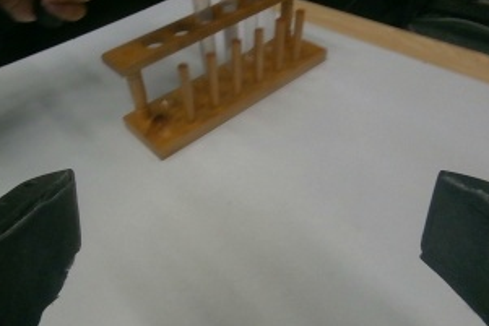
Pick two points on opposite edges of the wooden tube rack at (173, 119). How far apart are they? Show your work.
Real span ~ 19.1 cm
Edges: (135, 104), (301, 33)
Span in pixels = sqrt((301 - 135)**2 + (104 - 33)**2) = 181 px
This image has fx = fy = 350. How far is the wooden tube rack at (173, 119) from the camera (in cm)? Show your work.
Depth = focal length * real span / span in pixels = 350 * 19.1 / 181 = 36.9 cm
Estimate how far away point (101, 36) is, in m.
0.519
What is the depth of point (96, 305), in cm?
23.5
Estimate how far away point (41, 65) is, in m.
0.472
